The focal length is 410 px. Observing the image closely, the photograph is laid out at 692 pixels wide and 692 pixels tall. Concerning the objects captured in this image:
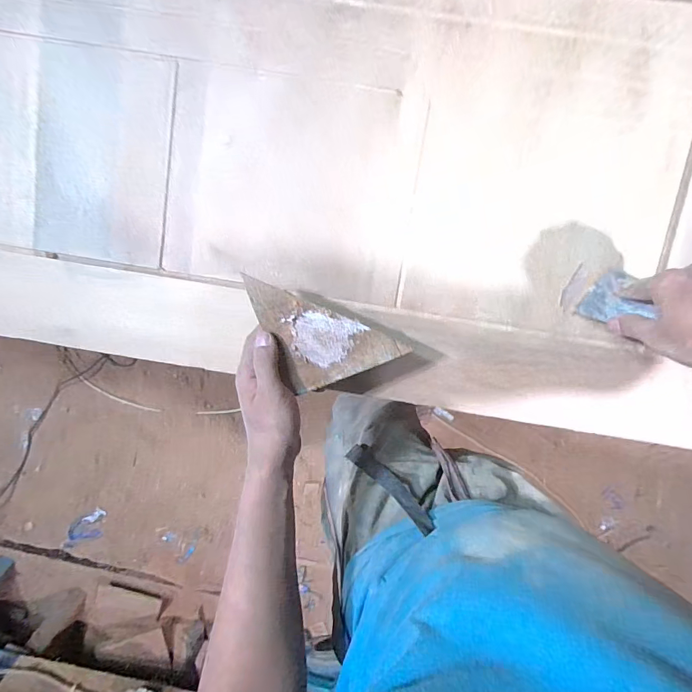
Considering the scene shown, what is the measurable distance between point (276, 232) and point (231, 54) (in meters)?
0.197

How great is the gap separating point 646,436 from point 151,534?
5.086 feet

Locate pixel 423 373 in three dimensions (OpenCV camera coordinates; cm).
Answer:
(9.1, 3.2, 48.3)

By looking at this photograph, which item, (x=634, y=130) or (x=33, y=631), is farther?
(x=33, y=631)

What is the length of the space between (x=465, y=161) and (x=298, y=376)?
29.8 centimetres

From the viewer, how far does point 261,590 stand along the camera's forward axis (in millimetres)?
370

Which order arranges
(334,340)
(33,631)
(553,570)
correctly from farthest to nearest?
(33,631), (334,340), (553,570)

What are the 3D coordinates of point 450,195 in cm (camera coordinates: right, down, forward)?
(11.8, -16.9, 46.1)

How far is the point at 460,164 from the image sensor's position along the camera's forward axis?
455mm

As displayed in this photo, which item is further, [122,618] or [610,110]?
[122,618]

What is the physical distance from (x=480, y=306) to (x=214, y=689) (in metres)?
0.446

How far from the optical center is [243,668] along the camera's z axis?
1.144 ft

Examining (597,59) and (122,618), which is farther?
(122,618)

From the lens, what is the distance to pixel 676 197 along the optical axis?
448 mm

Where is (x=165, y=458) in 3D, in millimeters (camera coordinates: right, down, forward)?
(-628, 391, 1425)

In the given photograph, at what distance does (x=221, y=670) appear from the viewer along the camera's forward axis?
344 millimetres

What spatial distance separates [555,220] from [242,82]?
1.252ft

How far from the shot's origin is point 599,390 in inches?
19.22

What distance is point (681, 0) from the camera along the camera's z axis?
1.391 feet

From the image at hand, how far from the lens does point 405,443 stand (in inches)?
24.13

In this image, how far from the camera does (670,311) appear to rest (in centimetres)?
34.2

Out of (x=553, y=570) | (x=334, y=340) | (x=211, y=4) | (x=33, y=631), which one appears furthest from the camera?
(x=33, y=631)

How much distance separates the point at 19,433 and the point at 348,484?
55.51 inches
